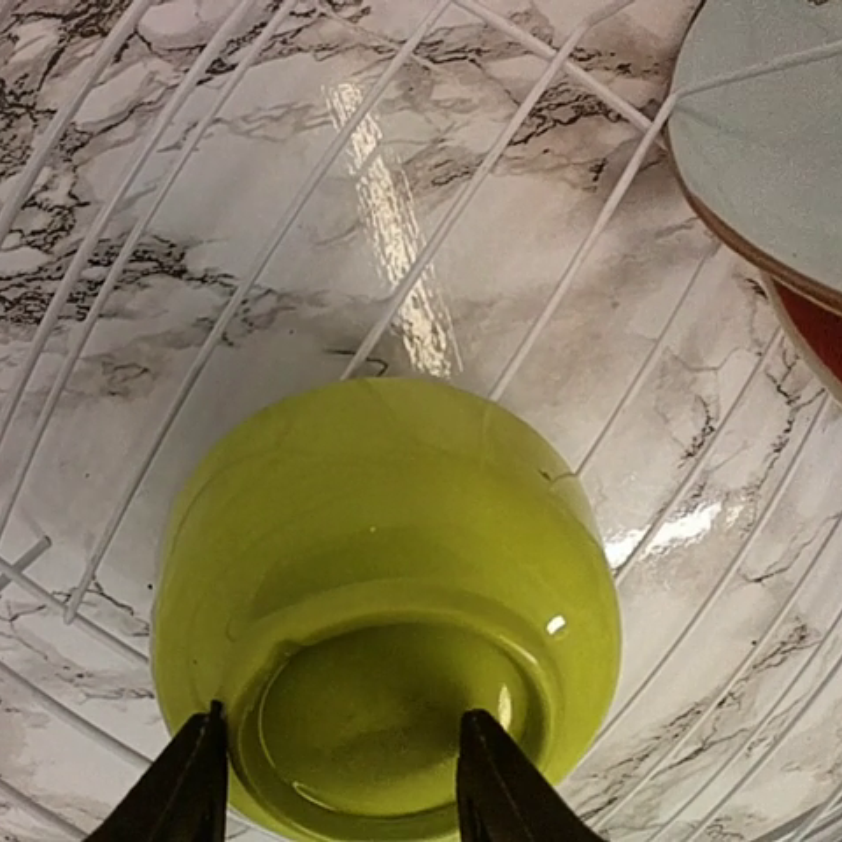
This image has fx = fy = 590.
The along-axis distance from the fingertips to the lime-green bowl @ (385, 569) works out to 0.8 centimeters.
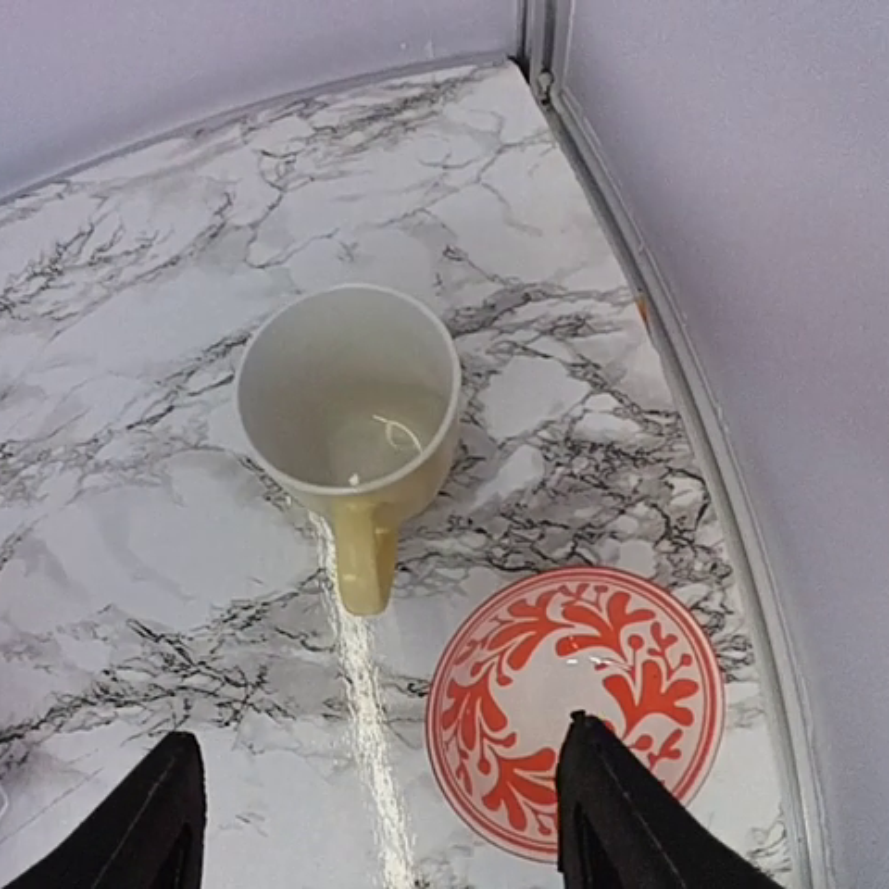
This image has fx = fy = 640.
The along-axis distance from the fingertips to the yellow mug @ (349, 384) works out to 20.2 centimeters.
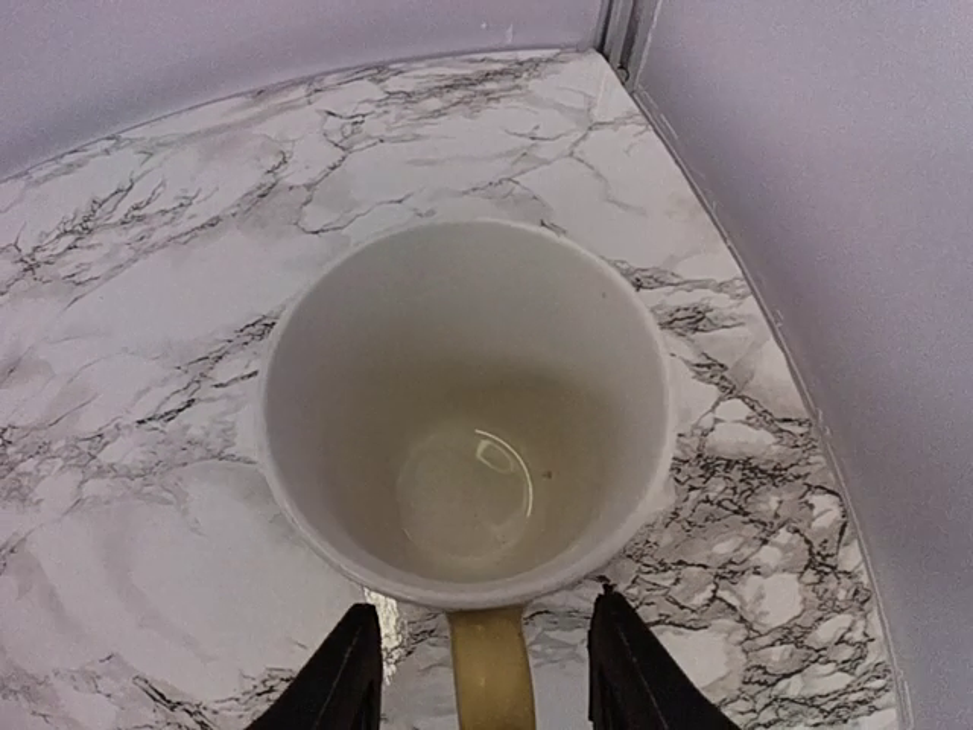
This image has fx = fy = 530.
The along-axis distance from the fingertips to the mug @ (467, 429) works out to 9.1 centimeters.
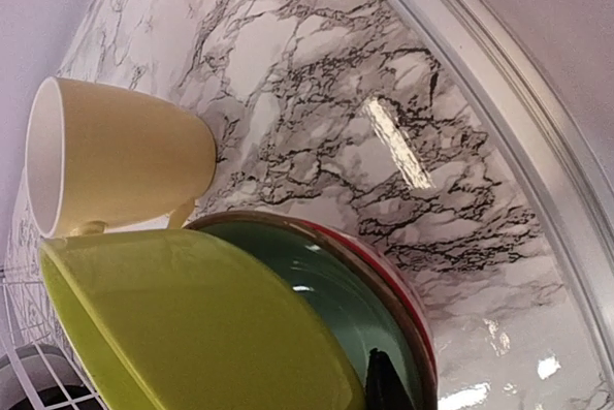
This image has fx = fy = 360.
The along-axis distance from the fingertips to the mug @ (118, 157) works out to 7.7 centimeters.
